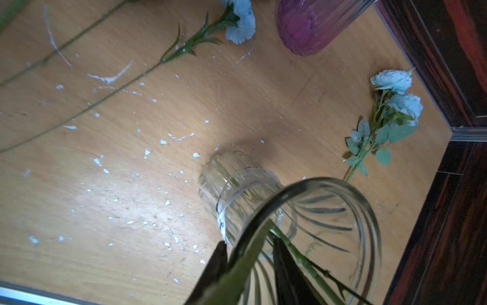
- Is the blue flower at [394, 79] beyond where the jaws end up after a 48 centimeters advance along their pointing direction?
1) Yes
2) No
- 2
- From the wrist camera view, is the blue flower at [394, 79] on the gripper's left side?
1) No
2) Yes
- 1
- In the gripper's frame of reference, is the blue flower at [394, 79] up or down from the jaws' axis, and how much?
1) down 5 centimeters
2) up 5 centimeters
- 2
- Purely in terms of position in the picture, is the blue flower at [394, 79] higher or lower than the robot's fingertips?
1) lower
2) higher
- 2
